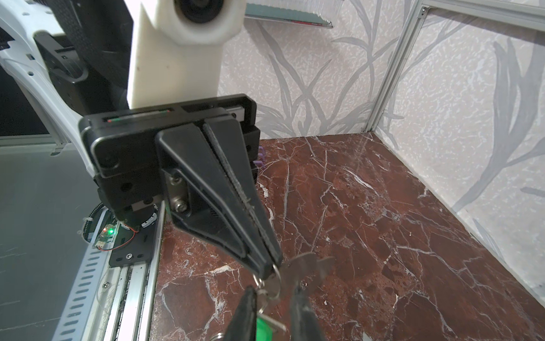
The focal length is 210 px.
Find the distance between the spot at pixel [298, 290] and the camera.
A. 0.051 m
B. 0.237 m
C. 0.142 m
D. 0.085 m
D
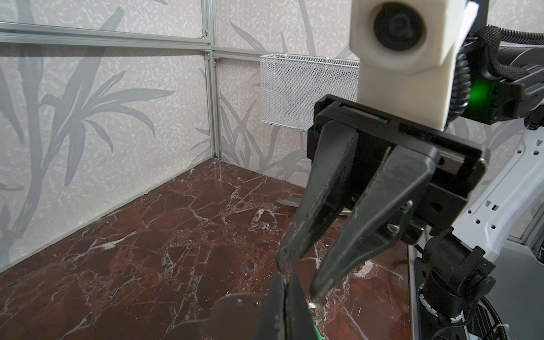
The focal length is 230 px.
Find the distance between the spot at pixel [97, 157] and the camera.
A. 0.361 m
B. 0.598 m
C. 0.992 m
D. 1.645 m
B
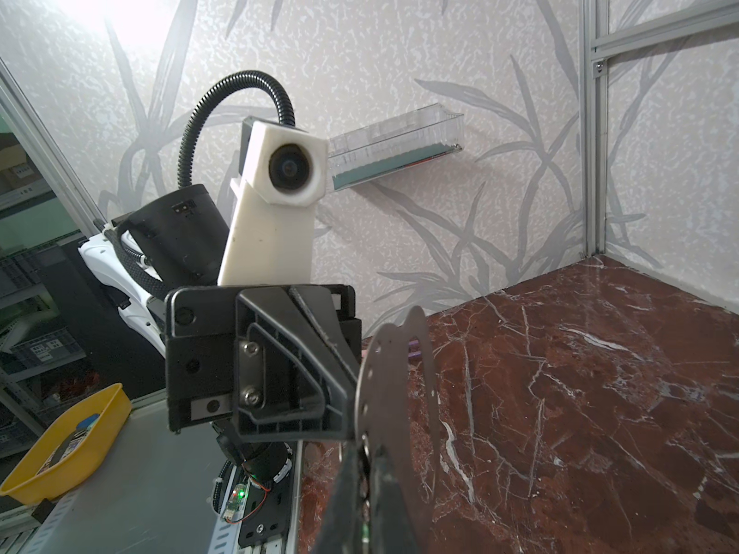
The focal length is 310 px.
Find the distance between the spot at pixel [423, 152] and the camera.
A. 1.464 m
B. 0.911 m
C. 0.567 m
C
